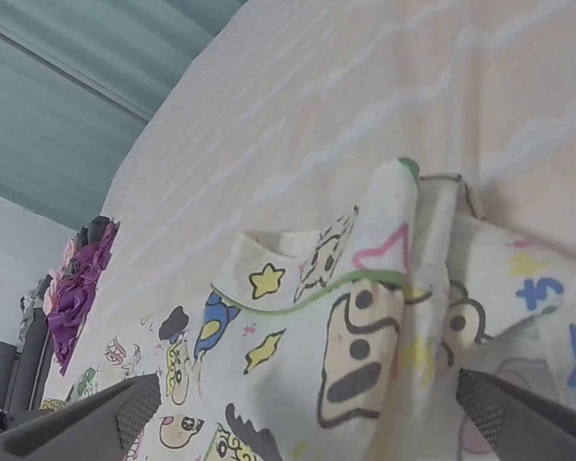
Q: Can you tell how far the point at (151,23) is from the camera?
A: 1.23 metres.
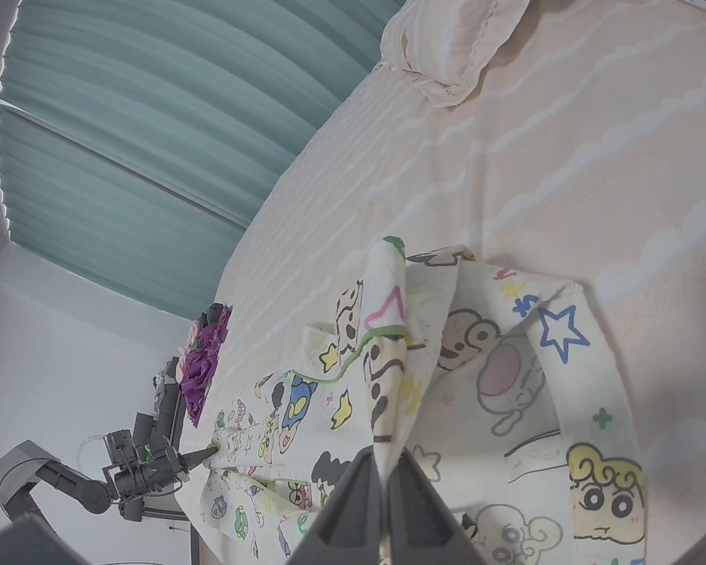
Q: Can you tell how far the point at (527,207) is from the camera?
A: 0.14 metres.
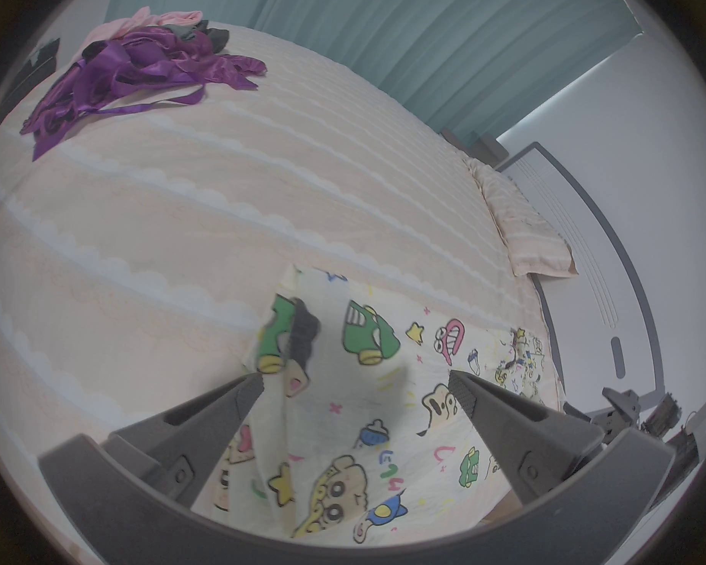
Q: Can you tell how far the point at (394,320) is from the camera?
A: 0.16 metres.
